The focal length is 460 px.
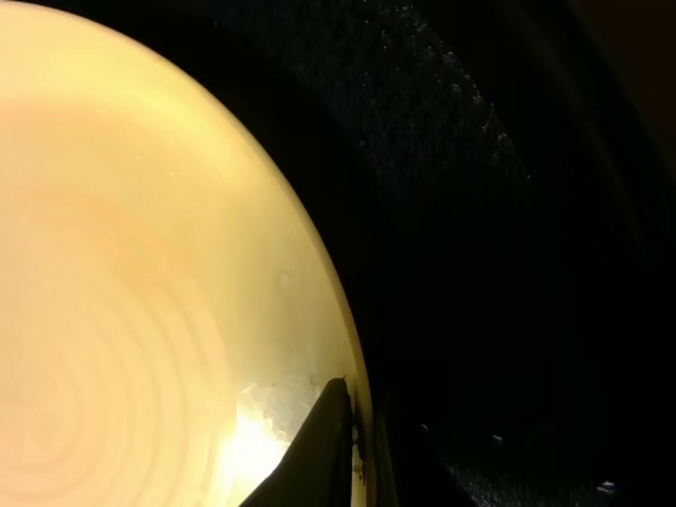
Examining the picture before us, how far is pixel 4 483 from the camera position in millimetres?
126

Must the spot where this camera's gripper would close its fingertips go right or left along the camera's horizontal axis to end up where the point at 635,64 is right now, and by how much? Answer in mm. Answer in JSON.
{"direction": "right", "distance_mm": 57}

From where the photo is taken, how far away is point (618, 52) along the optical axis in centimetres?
9.0

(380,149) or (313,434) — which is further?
(380,149)

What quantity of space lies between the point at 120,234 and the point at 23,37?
0.176 feet

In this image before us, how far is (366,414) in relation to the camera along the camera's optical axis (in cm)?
9.6

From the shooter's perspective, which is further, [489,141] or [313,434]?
[489,141]

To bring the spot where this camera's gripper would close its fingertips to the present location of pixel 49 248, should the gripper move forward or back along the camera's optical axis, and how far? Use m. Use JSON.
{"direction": "forward", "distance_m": 0.025}

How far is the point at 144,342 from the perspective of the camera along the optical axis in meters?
0.114

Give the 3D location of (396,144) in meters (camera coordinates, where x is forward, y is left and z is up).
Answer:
(0.099, -0.013, 0.024)

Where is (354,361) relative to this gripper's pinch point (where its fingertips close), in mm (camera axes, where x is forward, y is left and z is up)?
(4, 0, 11)

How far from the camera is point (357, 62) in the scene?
0.099m

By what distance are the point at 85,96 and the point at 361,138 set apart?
71 millimetres

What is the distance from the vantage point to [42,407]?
0.402 feet

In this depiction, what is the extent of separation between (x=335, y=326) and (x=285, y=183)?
0.110 ft

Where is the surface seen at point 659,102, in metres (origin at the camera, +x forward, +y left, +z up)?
(0.089, -0.065, 0.031)

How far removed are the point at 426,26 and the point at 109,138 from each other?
0.263 ft

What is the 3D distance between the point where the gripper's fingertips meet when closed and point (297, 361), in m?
0.018

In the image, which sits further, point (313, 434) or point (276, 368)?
point (276, 368)

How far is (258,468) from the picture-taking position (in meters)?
0.107

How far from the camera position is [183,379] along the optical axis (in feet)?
0.366

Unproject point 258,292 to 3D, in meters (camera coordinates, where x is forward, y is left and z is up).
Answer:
(0.106, 0.018, -0.009)

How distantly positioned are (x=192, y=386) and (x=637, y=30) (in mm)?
125

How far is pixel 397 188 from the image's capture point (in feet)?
0.326
